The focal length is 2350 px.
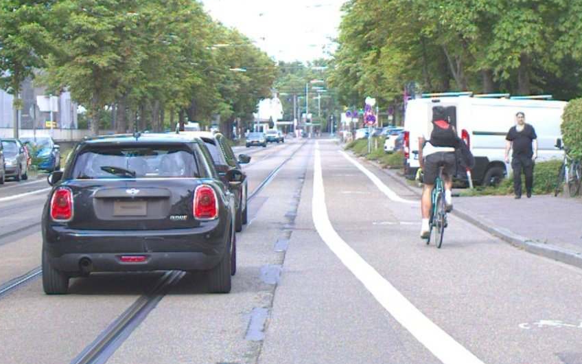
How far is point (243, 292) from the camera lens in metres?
20.5

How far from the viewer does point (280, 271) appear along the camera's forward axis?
24123mm

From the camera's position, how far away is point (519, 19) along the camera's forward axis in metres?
62.9

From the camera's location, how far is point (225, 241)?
66.2ft

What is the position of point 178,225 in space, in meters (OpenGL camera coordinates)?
(-0.96, -0.37, -20.11)

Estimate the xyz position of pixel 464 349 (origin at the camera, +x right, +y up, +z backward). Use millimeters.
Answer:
(1170, -1122, -15898)

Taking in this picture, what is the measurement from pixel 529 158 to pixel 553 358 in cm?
3285

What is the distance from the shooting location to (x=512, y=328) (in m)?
17.7

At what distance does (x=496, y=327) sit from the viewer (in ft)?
57.9

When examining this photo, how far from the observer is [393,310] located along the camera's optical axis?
19.1 meters

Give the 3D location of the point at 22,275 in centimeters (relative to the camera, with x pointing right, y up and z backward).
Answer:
(-271, -93, -2363)

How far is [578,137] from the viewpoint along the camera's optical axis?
179 feet

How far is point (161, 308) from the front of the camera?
19804 mm
